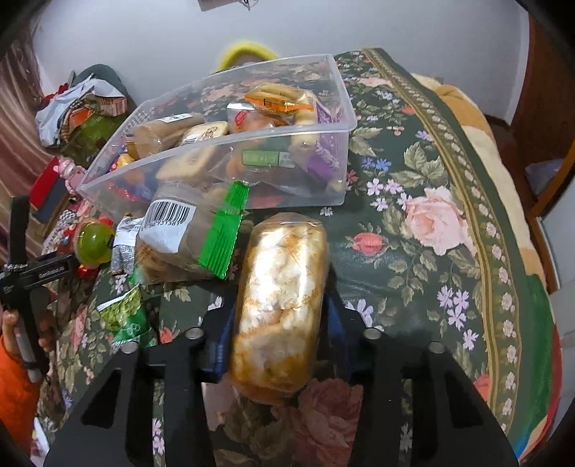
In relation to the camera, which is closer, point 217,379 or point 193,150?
point 217,379

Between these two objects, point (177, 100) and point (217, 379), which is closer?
point (217, 379)

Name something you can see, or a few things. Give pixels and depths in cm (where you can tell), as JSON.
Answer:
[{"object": "small green packet", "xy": [125, 316], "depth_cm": 11.5}, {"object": "barcoded biscuit bag", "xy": [187, 236], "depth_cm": 9.1}, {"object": "clear-wrapped bread roll", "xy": [280, 305]}, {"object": "clear plastic bin", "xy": [337, 107]}]

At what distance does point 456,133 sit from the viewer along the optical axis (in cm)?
16.6

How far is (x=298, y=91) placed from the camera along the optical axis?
0.16 m

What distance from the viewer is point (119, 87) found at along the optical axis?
3.096 feet

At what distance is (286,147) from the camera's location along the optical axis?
115 mm

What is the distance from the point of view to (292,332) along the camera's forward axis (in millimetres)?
83

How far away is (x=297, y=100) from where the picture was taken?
0.507 ft

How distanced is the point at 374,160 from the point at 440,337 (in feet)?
0.49

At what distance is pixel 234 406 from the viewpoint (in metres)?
0.10

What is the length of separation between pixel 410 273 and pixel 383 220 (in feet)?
0.14

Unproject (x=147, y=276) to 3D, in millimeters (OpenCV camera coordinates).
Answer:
(-89, 25, 129)

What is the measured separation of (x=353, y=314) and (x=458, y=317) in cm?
7.9

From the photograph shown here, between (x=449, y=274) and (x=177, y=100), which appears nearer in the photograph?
(x=449, y=274)

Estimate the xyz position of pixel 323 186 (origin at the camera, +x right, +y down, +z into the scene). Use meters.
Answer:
(0.028, -0.035, 0.144)

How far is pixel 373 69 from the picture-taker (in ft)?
1.03

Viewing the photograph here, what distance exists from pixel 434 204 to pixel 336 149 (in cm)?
8.8
